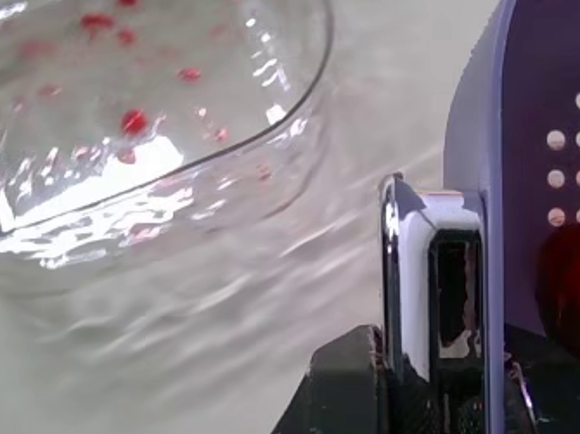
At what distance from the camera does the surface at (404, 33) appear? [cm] 25.9
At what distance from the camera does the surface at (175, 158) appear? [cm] 25.3
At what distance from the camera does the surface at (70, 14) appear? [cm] 27.7
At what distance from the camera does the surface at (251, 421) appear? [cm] 22.0
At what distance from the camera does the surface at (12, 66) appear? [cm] 27.2
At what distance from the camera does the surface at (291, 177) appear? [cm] 24.6
